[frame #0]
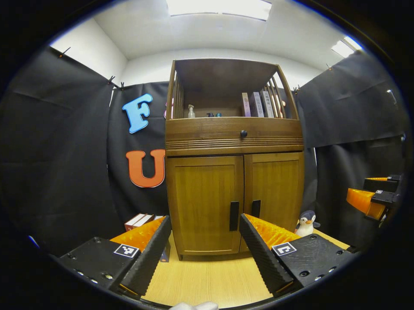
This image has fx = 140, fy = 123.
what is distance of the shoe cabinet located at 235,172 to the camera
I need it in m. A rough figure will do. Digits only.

0.45

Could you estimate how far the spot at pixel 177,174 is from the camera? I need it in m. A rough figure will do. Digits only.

0.45

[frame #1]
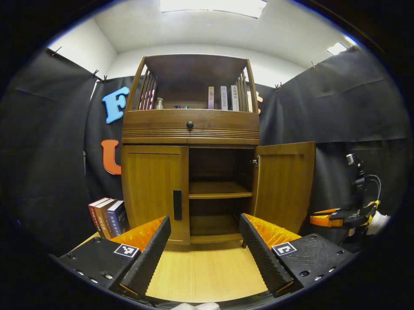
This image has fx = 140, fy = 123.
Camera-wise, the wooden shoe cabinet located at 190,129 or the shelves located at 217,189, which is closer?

wooden shoe cabinet

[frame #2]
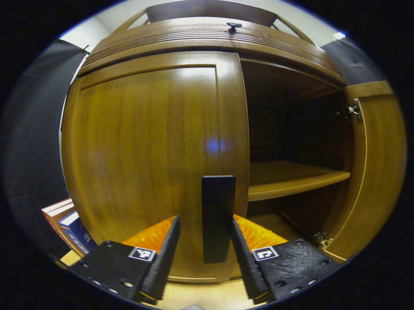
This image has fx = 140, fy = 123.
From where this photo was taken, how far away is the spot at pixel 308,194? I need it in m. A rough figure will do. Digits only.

0.32

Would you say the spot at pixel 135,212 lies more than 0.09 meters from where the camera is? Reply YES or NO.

YES.

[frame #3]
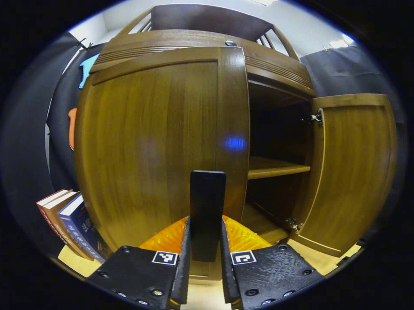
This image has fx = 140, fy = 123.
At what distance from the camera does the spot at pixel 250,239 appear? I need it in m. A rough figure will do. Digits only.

0.09

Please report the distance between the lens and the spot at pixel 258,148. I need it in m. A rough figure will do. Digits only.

0.55

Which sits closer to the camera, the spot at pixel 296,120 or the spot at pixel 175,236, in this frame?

spot at pixel 175,236

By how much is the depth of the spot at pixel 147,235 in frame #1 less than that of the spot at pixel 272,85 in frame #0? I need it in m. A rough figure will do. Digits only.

0.54

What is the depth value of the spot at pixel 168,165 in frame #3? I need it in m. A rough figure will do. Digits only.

0.16

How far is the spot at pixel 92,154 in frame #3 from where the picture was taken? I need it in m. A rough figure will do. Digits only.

0.16

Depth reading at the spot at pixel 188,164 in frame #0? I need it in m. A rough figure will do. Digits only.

0.45

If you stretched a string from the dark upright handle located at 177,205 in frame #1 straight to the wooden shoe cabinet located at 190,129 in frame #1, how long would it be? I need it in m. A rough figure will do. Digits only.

0.31

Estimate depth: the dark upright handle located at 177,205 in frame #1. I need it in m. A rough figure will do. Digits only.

0.46

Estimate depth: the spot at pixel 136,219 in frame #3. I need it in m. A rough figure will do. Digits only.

0.18

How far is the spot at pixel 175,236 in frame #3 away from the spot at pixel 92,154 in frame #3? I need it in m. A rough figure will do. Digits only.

0.18

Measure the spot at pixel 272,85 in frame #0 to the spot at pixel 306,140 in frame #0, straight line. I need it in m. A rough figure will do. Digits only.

0.76

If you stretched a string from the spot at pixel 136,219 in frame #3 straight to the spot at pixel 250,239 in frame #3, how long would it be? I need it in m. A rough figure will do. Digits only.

0.18

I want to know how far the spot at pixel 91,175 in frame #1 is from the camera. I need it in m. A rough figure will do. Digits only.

0.76

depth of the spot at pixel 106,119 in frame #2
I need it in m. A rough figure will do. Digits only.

0.13

